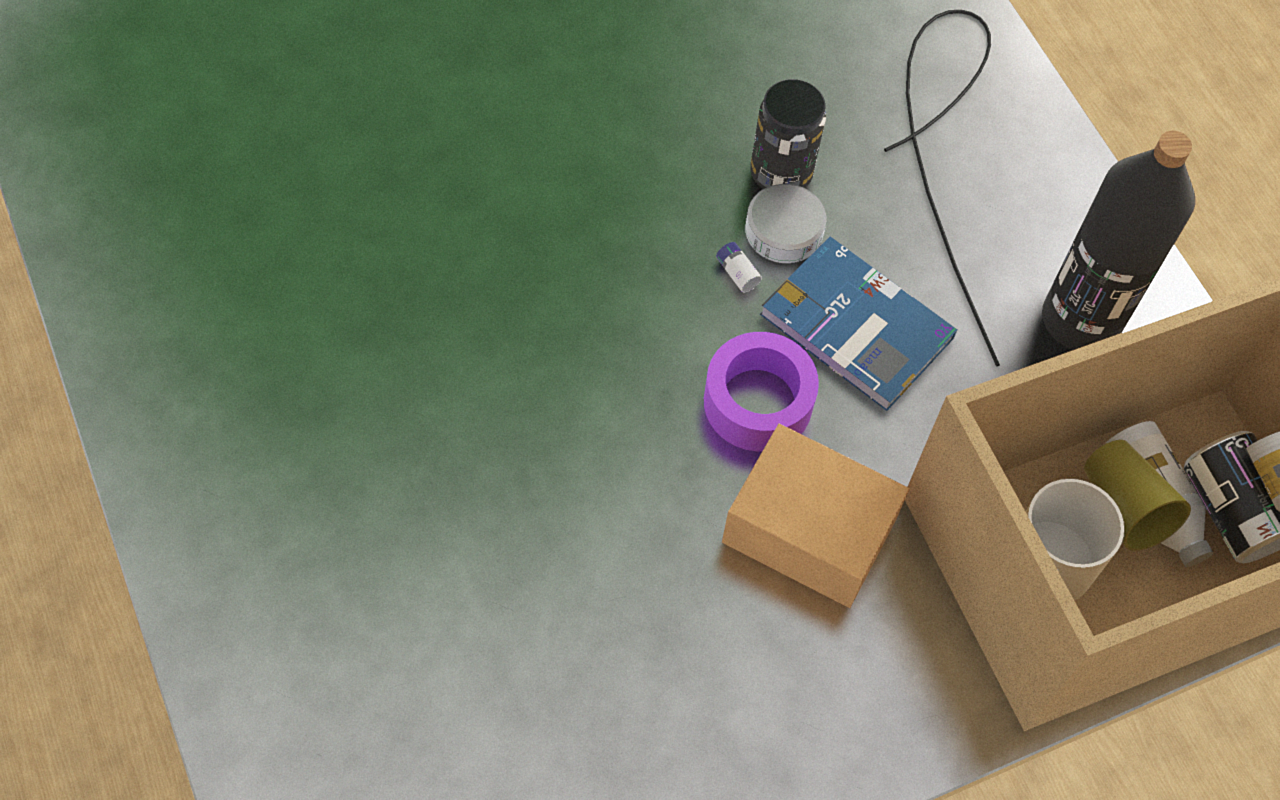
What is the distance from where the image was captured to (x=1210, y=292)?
9.557 ft

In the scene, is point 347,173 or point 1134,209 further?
point 347,173

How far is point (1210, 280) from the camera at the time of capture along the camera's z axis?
2.924m

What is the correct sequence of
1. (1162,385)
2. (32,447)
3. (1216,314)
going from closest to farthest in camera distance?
(1216,314), (1162,385), (32,447)

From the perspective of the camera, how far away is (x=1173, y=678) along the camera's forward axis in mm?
1620

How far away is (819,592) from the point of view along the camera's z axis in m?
1.646

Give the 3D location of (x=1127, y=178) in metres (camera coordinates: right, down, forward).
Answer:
(0.455, -0.207, 1.570)

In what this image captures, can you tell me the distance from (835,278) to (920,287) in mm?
97

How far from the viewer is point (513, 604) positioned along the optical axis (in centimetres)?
163.0

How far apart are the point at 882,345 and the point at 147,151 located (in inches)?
32.72

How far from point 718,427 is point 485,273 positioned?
30.8 centimetres

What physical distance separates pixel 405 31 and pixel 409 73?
0.061m

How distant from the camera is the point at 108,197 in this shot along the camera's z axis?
5.994 feet

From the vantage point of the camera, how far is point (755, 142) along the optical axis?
181.9cm

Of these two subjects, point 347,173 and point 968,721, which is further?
point 347,173

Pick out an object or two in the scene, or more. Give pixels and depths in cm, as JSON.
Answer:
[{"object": "battery", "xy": [738, 267], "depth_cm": 178.6}, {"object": "bottle", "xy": [1121, 244], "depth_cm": 160.7}]

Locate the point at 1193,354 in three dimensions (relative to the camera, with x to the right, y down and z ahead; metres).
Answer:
(0.535, -0.044, 1.628)

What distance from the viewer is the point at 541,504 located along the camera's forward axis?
5.509 ft
